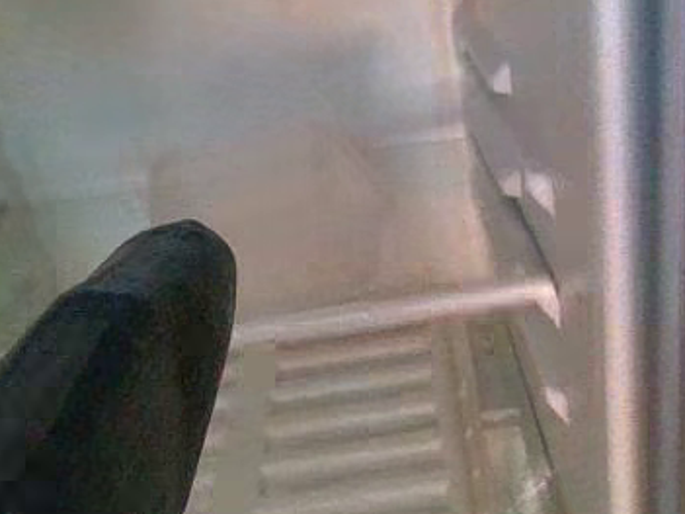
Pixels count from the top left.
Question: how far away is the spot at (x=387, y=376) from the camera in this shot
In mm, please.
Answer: 560 millimeters

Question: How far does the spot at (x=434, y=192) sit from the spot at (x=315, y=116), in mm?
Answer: 104 millimeters

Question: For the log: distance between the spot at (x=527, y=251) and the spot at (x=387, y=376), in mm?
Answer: 238 millimeters

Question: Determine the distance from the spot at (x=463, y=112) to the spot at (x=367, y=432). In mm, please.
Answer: 225 millimeters

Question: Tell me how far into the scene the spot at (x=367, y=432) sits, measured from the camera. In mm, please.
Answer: 519 millimeters

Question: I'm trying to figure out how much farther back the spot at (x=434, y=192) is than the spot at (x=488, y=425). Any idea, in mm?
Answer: 77 millimeters

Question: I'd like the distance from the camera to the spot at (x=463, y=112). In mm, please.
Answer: 544 millimeters

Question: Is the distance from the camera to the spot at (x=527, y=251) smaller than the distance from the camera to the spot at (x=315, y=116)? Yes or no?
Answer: yes

